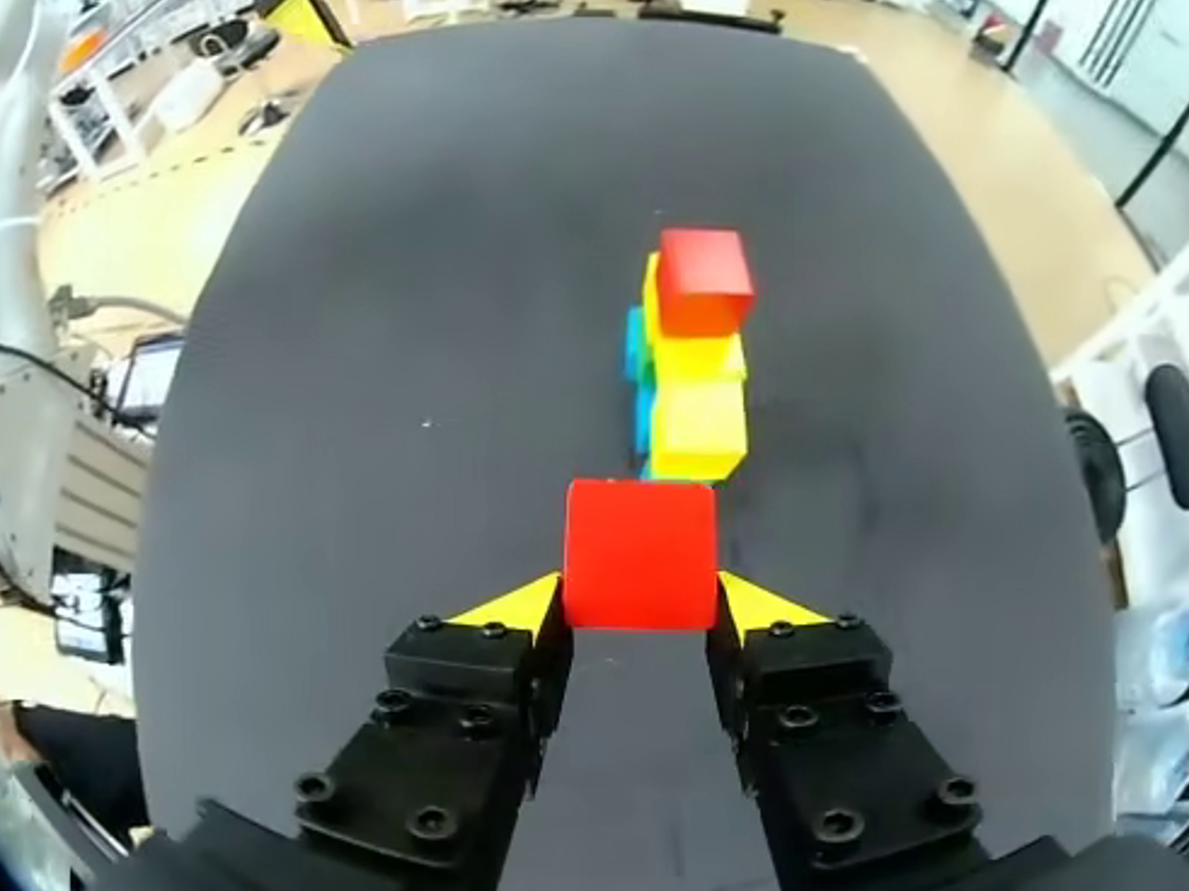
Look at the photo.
Looking at the picture, what's the actual width of the top red cube located at <703, 272>, in cm? Format: JSON
=> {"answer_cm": 3.1}
Let me check the distance from the yellow cube located at <698, 417> to the top red cube located at <703, 272>. Answer in cm. Format: JSON
=> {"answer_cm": 5.1}
Along the viewing direction, how far away is the yellow cube located at <698, 417>, in cm? Format: JSON
=> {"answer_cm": 18.1}
